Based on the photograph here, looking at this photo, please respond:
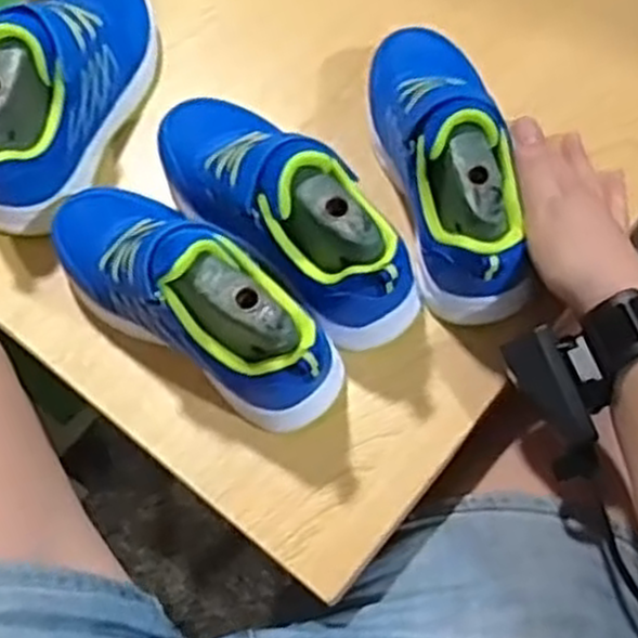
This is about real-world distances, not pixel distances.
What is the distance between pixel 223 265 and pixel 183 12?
28.7 centimetres

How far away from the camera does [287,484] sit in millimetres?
495

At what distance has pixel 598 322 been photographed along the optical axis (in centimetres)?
44.9

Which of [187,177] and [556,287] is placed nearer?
[556,287]

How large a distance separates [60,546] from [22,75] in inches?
11.14

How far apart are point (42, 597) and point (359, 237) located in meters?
0.26

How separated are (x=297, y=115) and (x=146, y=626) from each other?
35.8 centimetres

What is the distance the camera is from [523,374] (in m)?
0.47

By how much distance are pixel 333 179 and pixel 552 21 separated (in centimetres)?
26.8

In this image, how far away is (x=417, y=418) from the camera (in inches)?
19.86

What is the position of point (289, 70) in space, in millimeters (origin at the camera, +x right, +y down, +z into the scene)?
(-21, -180, 631)

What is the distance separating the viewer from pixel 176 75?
629 mm

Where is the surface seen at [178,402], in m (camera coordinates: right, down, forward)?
(-0.086, 0.051, 0.519)

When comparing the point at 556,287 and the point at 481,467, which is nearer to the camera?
the point at 556,287

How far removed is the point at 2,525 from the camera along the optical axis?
46.9 cm

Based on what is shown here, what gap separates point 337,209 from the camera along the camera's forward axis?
0.47m

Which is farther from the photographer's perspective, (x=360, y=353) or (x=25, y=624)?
(x=360, y=353)

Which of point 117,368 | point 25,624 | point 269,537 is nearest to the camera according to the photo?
point 25,624

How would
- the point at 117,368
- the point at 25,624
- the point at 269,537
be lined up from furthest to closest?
the point at 117,368, the point at 269,537, the point at 25,624

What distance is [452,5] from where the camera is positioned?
0.64m

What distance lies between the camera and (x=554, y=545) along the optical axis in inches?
18.91

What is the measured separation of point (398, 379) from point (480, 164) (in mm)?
136

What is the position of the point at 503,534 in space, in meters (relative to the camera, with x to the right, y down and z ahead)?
(0.109, 0.127, 0.494)
